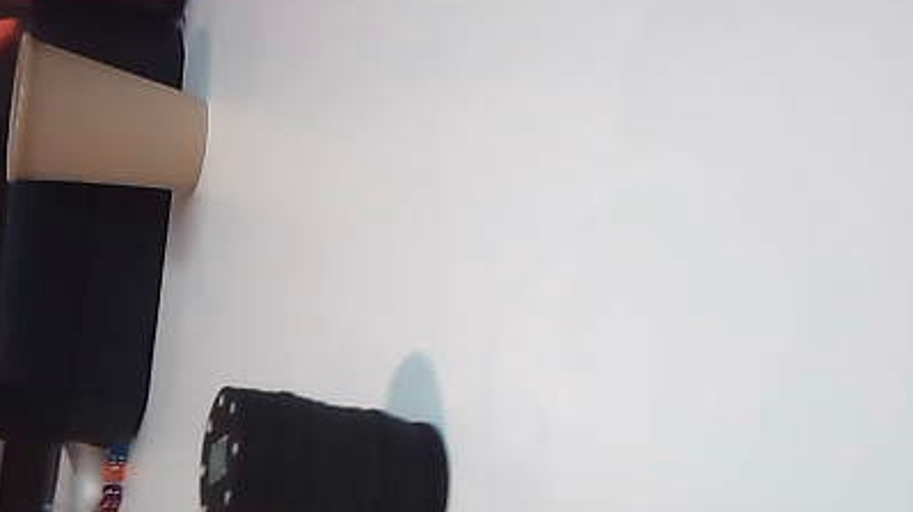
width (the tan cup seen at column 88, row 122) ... 6 cm.
